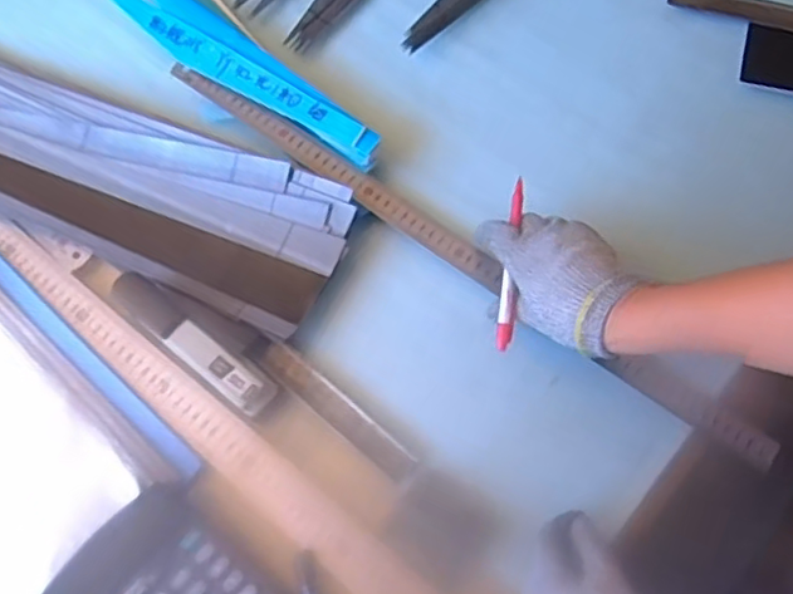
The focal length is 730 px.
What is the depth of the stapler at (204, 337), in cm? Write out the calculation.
Edge pixels: (119, 275), (277, 399)
Real size ≈ 15.8 cm
Size in the image = sqrt((277 - 119)^2 + (399 - 275)^2) = 201 px
Distance from the camera = focal length * real size / size in the image = 730 * 15.8 / 201 = 57.4 cm
